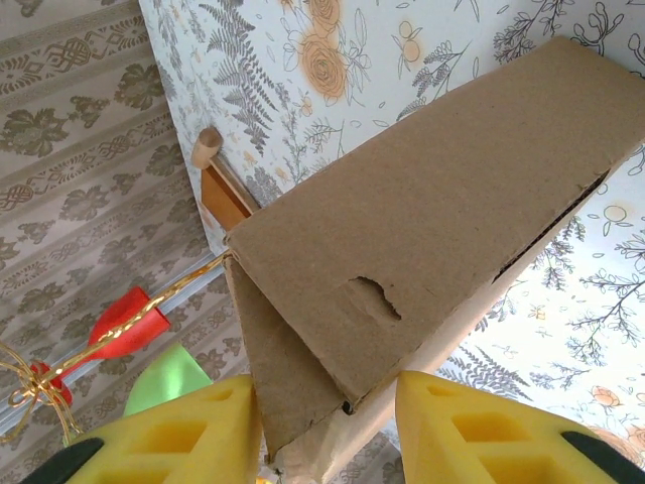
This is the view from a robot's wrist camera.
From the camera, how far is the point at (192, 34) in millimetres? Its depth is about 372 mm.
Quick check: how far is the point at (520, 432) from the point at (314, 27) in millimetres? My estimate is 256 mm.
depth from camera for the point at (520, 432)
Report lengths in millimetres. Around 65 mm.
Quick check: how far is the point at (517, 369) from the point at (435, 263) in millimetres? 264 mm
is the point at (435, 263) behind the point at (165, 70) depth-wise
(Y/N) N
So how far away from us is the point at (517, 369) in this picture in millimetres? Estimated at 309 mm.
Range to the point at (452, 221) in millimetres? It's roughly 104 mm from the lens.
